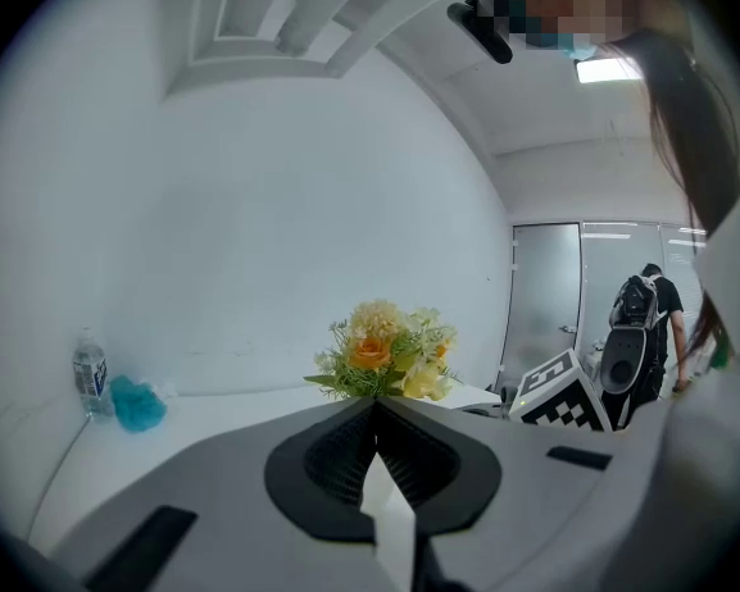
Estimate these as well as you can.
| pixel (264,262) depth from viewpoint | 19.5in |
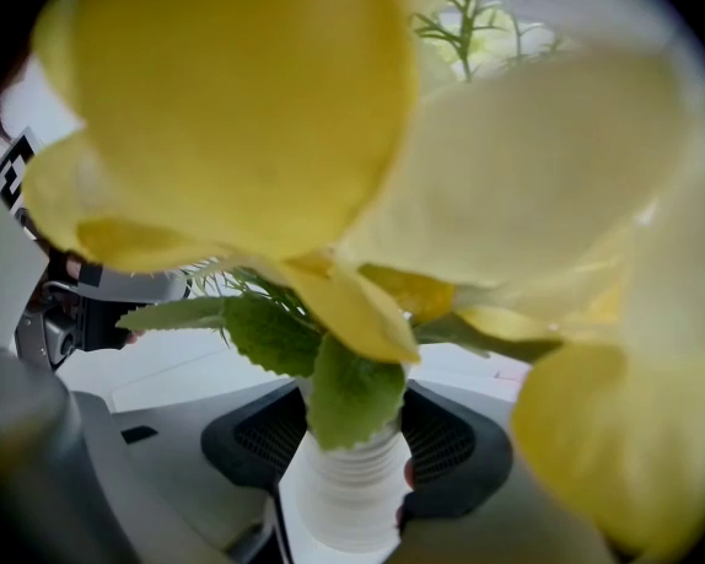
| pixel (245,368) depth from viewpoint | 16.1in |
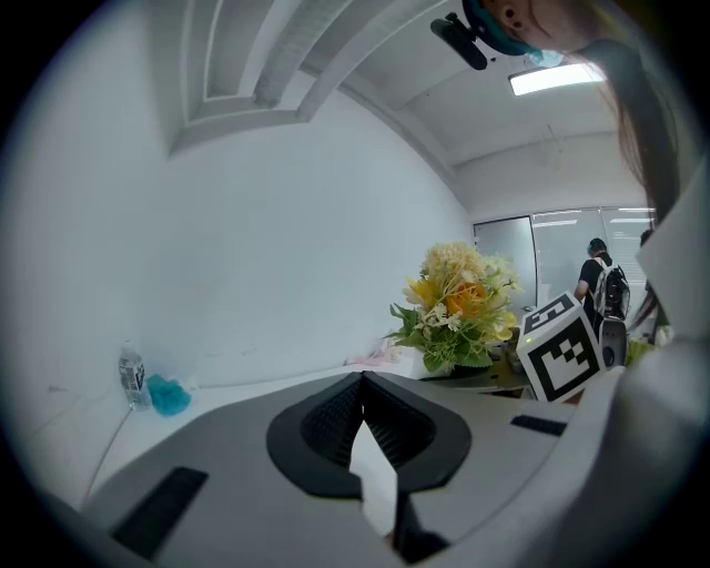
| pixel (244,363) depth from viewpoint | 19.8in |
